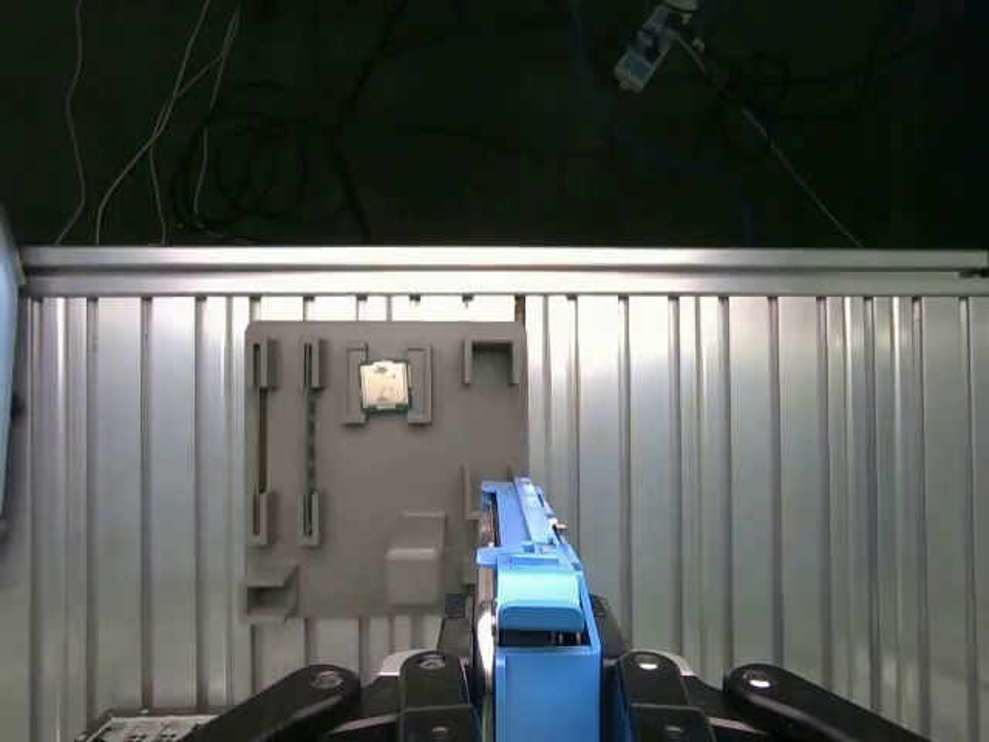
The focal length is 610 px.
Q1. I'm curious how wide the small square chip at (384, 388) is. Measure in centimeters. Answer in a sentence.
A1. Side to side, the width of the small square chip at (384, 388) is about 3.4 centimeters.

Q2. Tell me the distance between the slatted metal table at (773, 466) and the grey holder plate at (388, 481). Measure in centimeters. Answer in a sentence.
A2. The distance of the slatted metal table at (773, 466) from the grey holder plate at (388, 481) is about 29.8 centimeters.

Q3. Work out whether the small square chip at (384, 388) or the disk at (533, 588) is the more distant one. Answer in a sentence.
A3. As for the small square chip at (384, 388) and the disk at (533, 588), the farther away is the small square chip.

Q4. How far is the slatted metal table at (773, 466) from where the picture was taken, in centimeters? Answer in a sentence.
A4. The distance from the camera to the slatted metal table at (773, 466) is 47.7 centimeters.

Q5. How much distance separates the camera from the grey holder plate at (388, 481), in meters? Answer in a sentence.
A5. Along the camera's viewing axis, the grey holder plate at (388, 481) is 0.452 meters out.

